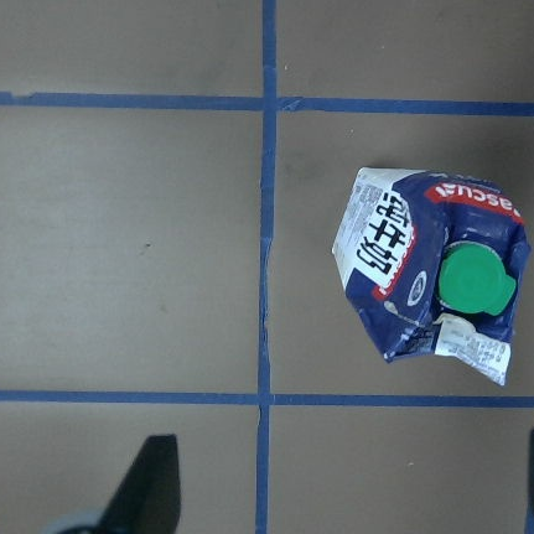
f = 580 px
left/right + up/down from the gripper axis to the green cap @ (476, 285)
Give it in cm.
The gripper should go 6.4 cm right and 2.4 cm up.
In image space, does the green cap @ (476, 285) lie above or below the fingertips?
The green cap @ (476, 285) appears above the fingertips in the 2D image.
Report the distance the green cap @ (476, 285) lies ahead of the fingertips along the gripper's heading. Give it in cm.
10.3 cm more.
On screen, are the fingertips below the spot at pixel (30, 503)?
No.
